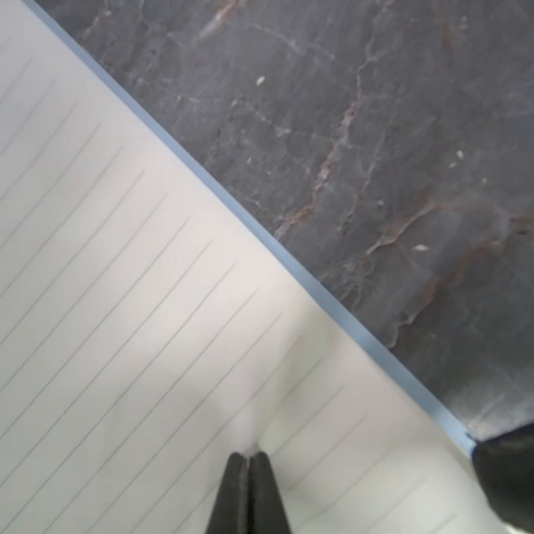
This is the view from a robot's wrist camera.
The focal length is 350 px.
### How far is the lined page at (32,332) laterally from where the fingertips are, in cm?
Left by 6.4 cm

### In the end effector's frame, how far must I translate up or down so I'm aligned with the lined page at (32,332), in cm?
Up by 2.6 cm

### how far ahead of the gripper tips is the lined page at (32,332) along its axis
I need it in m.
0.021 m

